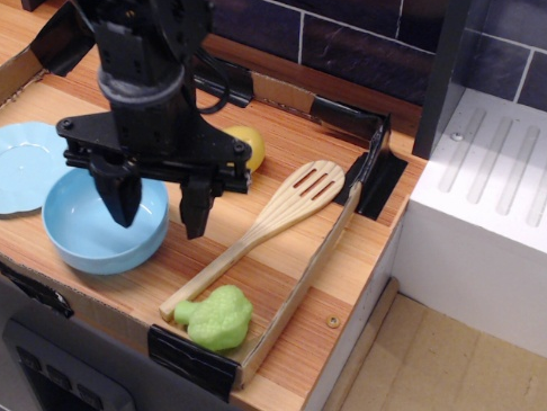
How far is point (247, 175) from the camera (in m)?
0.35
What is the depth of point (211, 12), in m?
0.31
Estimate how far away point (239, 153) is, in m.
0.34
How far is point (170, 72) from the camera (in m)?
0.31
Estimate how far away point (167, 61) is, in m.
0.30
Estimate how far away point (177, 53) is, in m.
0.29
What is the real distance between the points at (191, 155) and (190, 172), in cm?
1.9
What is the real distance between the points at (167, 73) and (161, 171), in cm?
6.8
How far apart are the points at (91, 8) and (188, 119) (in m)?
0.08
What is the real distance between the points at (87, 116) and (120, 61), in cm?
7.1
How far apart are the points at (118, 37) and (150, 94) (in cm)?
3.0
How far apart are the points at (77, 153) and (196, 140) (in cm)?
6.8
